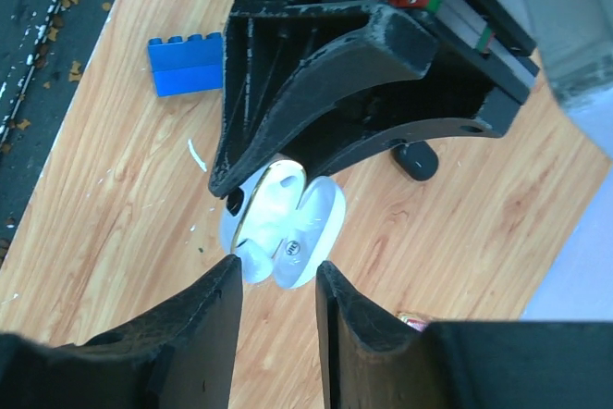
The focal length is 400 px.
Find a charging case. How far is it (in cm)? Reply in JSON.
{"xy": [282, 216], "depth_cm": 17.4}
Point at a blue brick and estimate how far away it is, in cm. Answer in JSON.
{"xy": [187, 69], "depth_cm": 31.6}
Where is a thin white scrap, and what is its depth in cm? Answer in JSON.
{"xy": [195, 155], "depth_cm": 37.1}
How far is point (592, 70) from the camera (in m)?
0.061
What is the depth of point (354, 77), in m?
0.113
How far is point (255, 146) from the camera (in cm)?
15.4
